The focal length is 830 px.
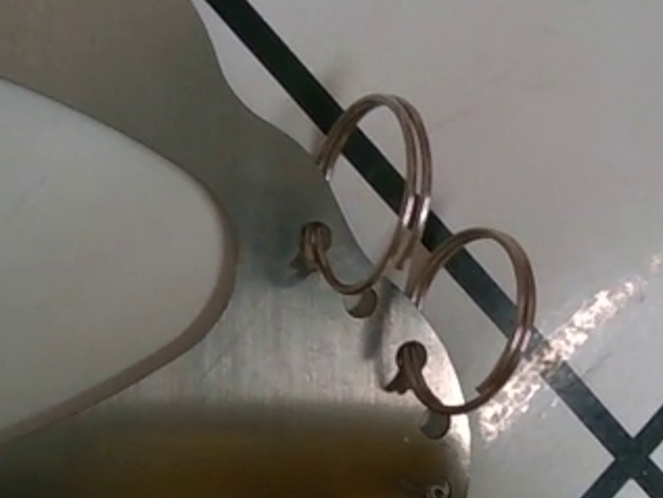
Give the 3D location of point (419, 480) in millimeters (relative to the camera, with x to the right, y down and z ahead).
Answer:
(11, 30, 107)

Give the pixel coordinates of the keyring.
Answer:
(421,170)

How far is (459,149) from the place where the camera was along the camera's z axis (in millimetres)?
109

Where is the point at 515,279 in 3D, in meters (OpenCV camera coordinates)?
(0.025, 0.004, 0.111)

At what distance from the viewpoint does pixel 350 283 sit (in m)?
0.106

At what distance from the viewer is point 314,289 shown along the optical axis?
0.106 m

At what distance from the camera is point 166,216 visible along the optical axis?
0.103 metres

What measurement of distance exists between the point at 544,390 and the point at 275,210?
0.044 m

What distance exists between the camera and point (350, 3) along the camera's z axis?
0.106 metres

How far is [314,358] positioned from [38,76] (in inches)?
1.81

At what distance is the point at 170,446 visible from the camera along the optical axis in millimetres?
103

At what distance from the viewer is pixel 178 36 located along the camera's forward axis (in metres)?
0.102

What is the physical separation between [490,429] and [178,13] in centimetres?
6.7

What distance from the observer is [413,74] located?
0.354ft

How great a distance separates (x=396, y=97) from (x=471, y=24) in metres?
0.015
